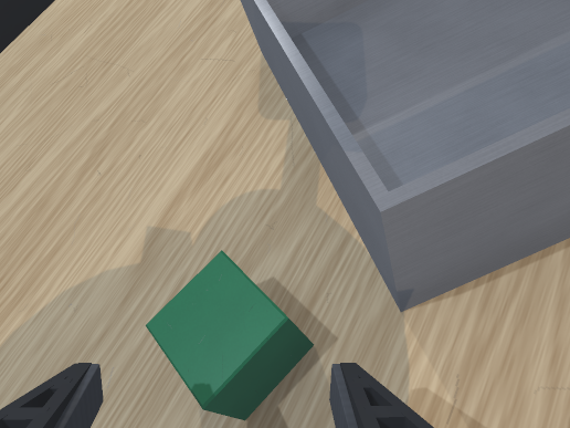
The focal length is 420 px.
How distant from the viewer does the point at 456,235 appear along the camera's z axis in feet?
0.451

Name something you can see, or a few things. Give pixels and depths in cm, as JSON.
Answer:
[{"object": "bin", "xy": [450, 85], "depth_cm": 23.0}, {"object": "cube", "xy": [228, 340], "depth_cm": 15.3}]

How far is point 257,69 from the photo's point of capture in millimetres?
289

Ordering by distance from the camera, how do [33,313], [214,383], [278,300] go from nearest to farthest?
[214,383]
[278,300]
[33,313]

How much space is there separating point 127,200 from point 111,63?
155mm

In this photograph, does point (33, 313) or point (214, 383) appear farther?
point (33, 313)

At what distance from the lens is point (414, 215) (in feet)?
0.385

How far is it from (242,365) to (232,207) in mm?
105

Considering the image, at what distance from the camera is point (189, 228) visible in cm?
23.7

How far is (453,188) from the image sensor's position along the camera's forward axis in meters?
0.113

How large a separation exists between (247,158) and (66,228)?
12.5cm

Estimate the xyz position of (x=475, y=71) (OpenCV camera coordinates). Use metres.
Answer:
(0.104, -0.078, 0.230)

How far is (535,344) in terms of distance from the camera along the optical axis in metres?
0.163

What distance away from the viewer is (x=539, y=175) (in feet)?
0.405

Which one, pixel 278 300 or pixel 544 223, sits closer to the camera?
pixel 544 223

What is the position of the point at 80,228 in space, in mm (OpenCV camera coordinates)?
(-129, 9, 262)

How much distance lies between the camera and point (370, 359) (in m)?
0.176

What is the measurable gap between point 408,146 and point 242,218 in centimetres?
9.6
